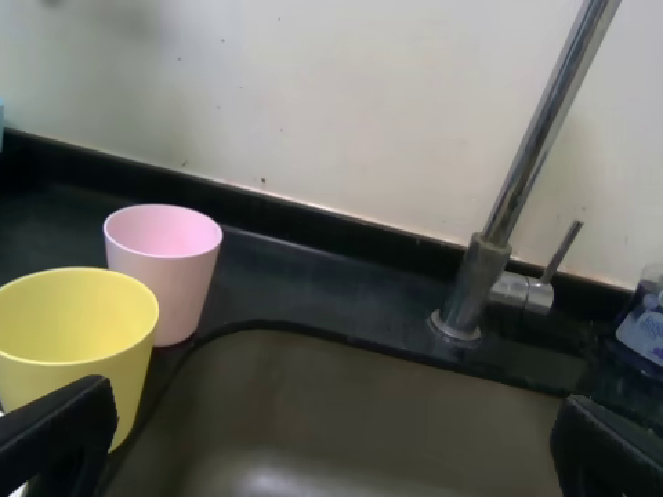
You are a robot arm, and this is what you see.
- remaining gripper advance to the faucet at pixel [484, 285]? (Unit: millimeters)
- 255 mm
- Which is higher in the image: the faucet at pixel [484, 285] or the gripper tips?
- The faucet at pixel [484, 285]
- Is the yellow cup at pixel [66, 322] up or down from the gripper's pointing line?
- Down
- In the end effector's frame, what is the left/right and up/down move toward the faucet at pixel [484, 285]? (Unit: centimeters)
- 12.3 cm right; 13.3 cm down
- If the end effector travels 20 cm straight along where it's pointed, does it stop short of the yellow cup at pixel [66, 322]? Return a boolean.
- False
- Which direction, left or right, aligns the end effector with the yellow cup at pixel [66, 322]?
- Left
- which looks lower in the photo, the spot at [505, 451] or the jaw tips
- The spot at [505, 451]
